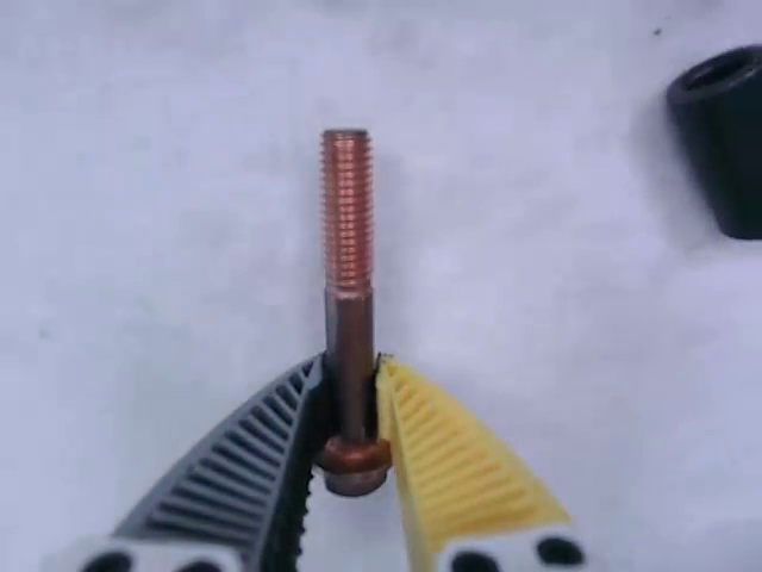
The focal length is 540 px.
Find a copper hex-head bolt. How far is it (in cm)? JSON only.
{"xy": [353, 459], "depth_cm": 12.0}
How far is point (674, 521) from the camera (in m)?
0.162
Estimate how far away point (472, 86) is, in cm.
11.0
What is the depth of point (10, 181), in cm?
11.5
